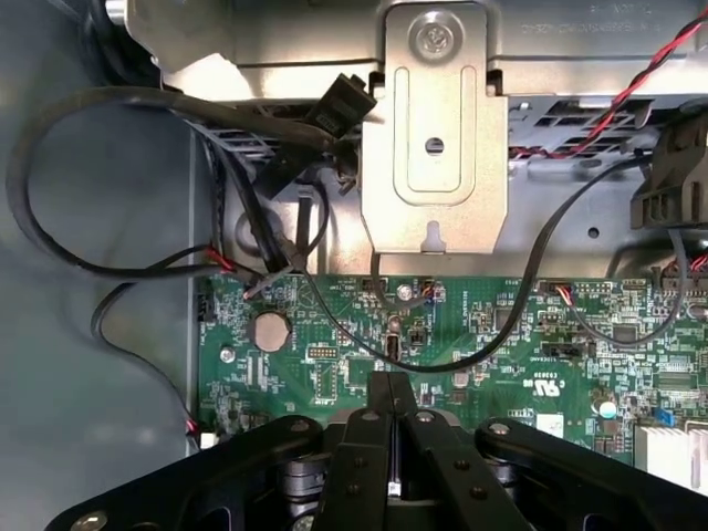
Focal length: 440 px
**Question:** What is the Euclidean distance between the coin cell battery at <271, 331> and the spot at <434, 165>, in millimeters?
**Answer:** 128 millimetres

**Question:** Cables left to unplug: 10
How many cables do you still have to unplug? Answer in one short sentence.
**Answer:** I still have 10 cables to unplug.

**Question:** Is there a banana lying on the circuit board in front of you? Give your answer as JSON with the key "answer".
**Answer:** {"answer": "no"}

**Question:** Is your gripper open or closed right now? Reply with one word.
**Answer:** Closed

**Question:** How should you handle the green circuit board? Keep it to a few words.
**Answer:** Gently, by its edges

